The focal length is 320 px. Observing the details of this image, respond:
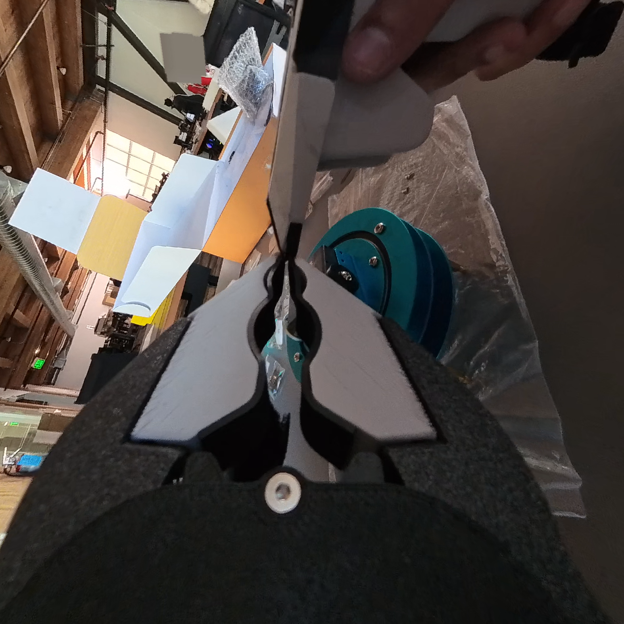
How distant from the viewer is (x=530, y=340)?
0.180 m

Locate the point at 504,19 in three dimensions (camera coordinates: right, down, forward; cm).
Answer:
(7.5, -11.8, 12.4)

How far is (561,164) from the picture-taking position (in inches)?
7.37

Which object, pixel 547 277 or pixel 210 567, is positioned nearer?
pixel 210 567

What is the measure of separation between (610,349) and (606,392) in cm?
1.9

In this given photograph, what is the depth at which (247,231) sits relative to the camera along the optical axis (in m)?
0.556

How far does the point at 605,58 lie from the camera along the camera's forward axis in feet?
0.591

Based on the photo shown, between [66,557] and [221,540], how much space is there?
0.070 ft

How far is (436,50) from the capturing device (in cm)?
13.7

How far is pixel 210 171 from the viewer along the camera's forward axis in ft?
2.583

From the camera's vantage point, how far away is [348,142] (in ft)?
0.388

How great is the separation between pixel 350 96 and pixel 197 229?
0.630 metres

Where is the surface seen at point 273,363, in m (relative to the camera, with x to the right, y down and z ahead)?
(-0.054, 0.059, 0.407)

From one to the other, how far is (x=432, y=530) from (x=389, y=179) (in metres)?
0.311

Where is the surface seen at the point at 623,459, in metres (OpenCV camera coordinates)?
(0.122, 0.056, 0.145)

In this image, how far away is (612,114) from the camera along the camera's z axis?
0.172m

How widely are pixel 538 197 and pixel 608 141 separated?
0.037m

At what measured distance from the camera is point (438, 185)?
25.6 centimetres

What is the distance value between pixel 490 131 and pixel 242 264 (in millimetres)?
490
